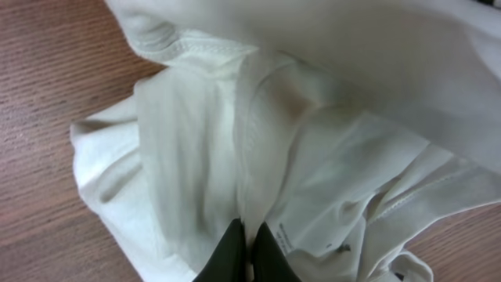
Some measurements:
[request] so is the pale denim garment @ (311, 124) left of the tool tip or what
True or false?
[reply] False.
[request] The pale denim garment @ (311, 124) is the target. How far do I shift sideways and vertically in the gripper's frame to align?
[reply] Right by 33 mm and up by 20 mm.
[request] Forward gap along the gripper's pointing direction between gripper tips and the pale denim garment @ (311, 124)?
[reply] 56 mm.
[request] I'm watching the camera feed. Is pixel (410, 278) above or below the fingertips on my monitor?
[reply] Below.
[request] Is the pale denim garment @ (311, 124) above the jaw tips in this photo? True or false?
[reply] True.
